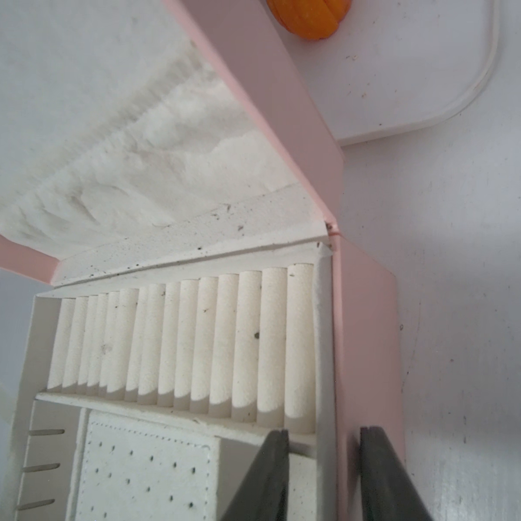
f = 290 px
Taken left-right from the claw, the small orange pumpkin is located 2 millimetres to the left.
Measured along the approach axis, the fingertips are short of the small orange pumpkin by 184 millimetres.
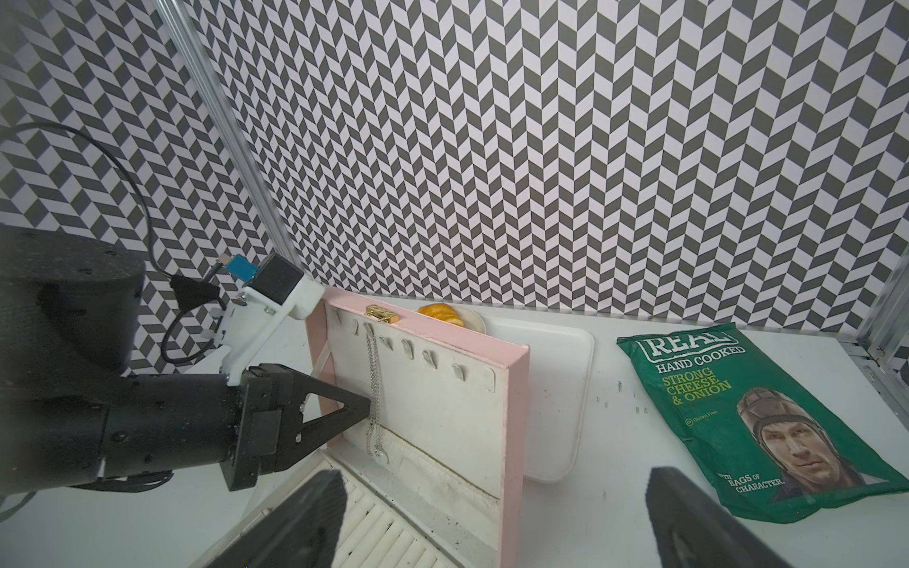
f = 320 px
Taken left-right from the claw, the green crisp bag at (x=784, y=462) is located 307 millimetres to the right.
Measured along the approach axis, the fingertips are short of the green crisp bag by 157 millimetres.
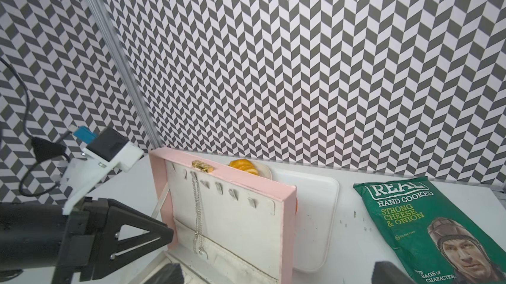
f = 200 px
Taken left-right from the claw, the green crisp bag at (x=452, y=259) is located 303 millimetres to the right.
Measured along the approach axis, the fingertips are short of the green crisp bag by 160 millimetres.
